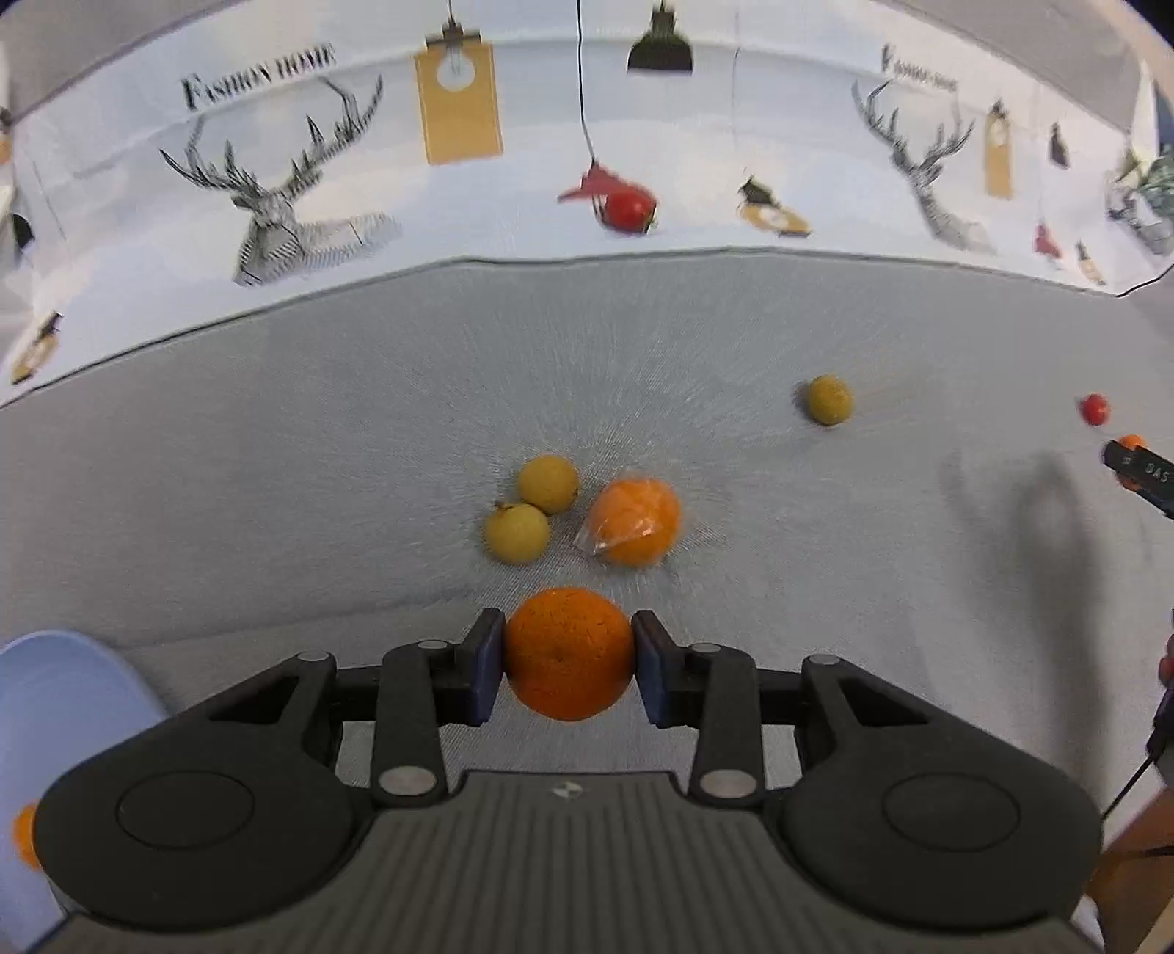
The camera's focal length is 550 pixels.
Q1. Which of the two gets the smaller horizontal pixel coordinate, the small greenish-brown fruit at pixel (548, 481) or the little yellow-brown fruit at pixel (829, 398)?
A: the small greenish-brown fruit
B: the little yellow-brown fruit
A1. A: the small greenish-brown fruit

Q2. Shove the little yellow-brown fruit at pixel (829, 398) toward the big round orange at pixel (569, 641): does it go left or right in this picture?
A: right
B: left
A2. B: left

Q3. If the image is covered over from the bottom upward, is the big round orange at pixel (569, 641) hidden before the small greenish-brown fruit at pixel (548, 481)?
A: yes
B: no
A3. A: yes

Q4. If this photo were converted to a disparity image with closer points shown lighter, which would be darker, the small orange fruit at pixel (633, 521) or the big round orange at pixel (569, 641)?
A: the big round orange
B: the small orange fruit
A4. B: the small orange fruit

Q5. If a portrait-mode effect kept the foreground crisp and blurred the background, which of the big round orange at pixel (569, 641) or the little yellow-brown fruit at pixel (829, 398) would end up blurrier?
A: the big round orange
B: the little yellow-brown fruit
A5. B: the little yellow-brown fruit

